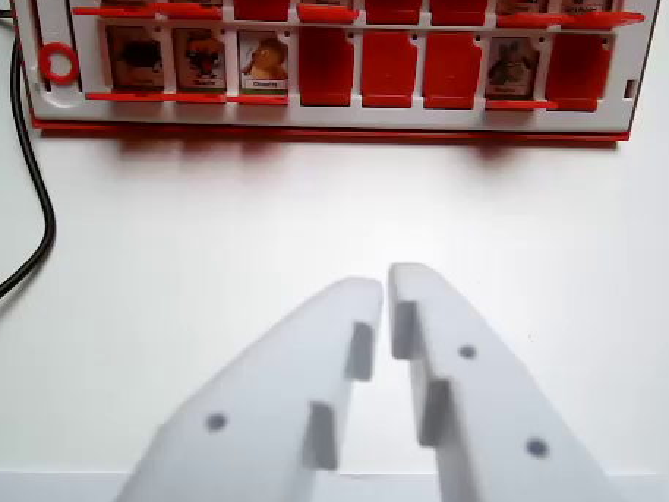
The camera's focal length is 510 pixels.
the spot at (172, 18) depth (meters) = 0.237
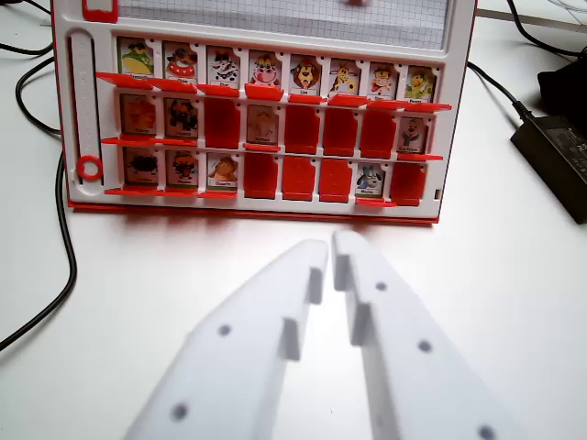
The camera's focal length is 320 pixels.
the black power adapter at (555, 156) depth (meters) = 0.323
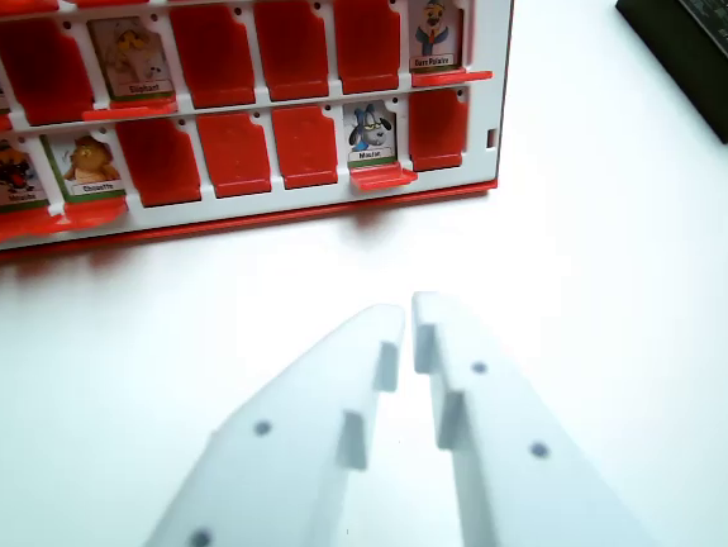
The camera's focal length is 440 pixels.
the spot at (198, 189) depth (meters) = 0.198
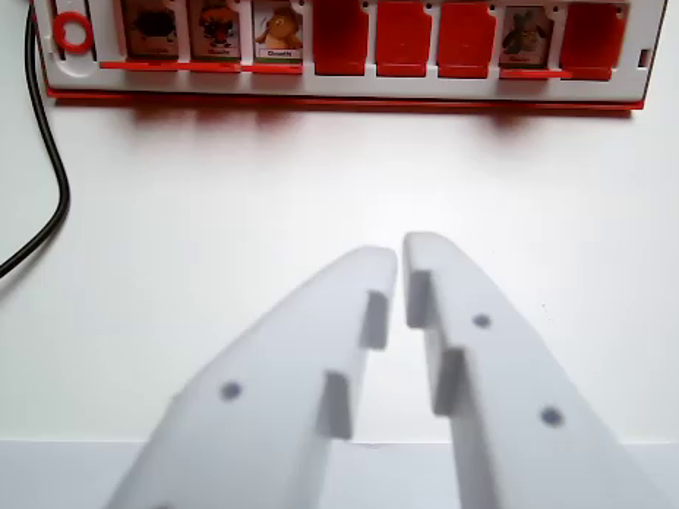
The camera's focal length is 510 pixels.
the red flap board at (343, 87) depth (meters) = 0.253
